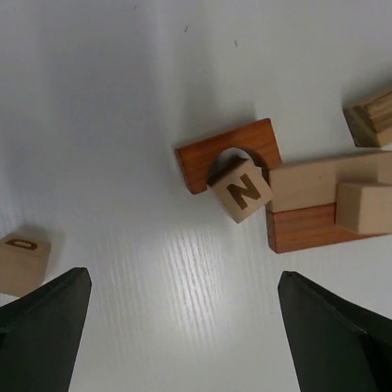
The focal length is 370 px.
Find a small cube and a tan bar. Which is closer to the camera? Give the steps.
Small cube: at (368, 208), depth ≈ 22.5 cm
Tan bar: at (317, 181), depth ≈ 24.9 cm
Depths: 22.5 < 24.9
Answer: small cube
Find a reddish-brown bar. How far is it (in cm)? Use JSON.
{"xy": [303, 232], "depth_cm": 25.6}
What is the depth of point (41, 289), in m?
0.119
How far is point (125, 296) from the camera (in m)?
0.266
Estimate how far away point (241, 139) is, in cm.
22.3
